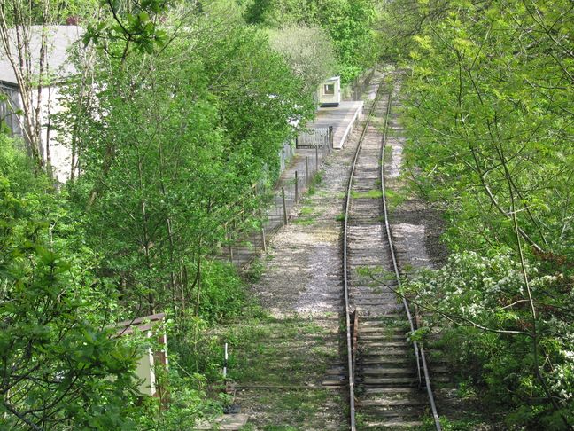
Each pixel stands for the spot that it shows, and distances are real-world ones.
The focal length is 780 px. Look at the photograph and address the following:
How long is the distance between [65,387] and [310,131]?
92.3 feet

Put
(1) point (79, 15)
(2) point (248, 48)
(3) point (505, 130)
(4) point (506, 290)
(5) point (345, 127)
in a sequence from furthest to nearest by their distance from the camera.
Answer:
(5) point (345, 127)
(2) point (248, 48)
(1) point (79, 15)
(4) point (506, 290)
(3) point (505, 130)

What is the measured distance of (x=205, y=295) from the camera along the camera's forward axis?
63.1ft

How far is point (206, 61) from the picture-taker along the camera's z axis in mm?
25422

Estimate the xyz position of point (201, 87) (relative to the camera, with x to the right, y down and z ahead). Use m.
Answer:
(-2.12, -3.18, 19.47)

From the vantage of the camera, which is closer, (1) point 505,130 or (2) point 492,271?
(1) point 505,130

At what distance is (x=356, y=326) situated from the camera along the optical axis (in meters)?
18.3

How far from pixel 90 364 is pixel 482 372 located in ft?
39.4

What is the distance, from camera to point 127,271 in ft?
50.5

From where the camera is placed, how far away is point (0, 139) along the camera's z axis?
17.4 meters

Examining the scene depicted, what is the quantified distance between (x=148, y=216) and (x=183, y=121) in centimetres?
191

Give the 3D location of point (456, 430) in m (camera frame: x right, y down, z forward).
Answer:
(2.88, 3.65, 13.33)

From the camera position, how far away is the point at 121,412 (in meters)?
5.02

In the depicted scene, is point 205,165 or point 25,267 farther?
point 205,165

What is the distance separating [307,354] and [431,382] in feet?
9.89

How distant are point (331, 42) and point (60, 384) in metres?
56.0

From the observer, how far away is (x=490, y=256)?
13289 millimetres

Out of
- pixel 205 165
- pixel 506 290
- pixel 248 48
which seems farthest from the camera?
pixel 248 48

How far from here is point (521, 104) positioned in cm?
1218

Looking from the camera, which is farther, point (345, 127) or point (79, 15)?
point (345, 127)

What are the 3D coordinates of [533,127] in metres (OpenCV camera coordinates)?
(3.21, -1.15, 10.22)

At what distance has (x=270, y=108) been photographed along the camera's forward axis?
2562cm

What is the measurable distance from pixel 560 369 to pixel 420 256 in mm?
13843
